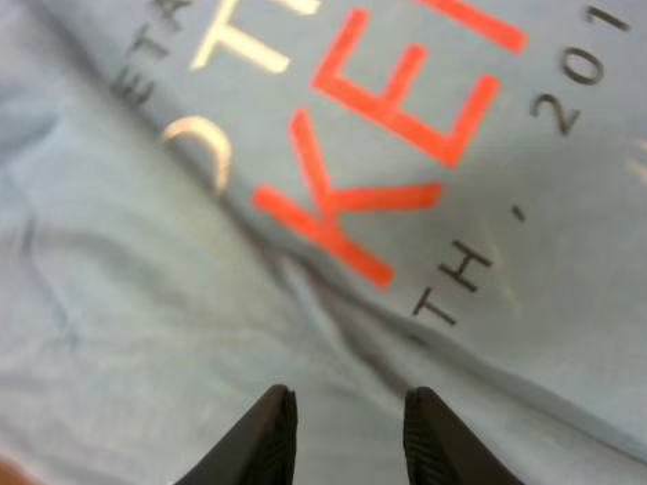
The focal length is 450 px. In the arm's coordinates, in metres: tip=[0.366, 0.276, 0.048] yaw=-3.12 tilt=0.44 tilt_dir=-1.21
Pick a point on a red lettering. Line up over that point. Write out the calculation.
Red lettering: at (378, 108)
Where the gripper would land: (375, 345)
Gap right in the image ≈ 0.001 m
Gap up in the image ≈ 0.080 m
Image right, in the arm's axes = (cos(yaw), sin(yaw)) = (cos(-3.12), sin(-3.12)) = (-1.000, -0.022)
Image up, in the arm's axes = (-sin(yaw), cos(yaw)) = (0.022, -1.000)
Move = gap right · image right + gap up · image up = 0.001 · (-1.000, -0.022) + 0.080 · (0.022, -1.000) = (0.001, -0.080) m
New position = tip + move = (0.366, 0.276) + (0.001, -0.080) = (0.367, 0.196) m
Distance to move = √(0.001² + (-0.080)²) = 0.080 m
Lined up to begin with (within 0.02 m)? 0.080 ≥ 0.02, so no
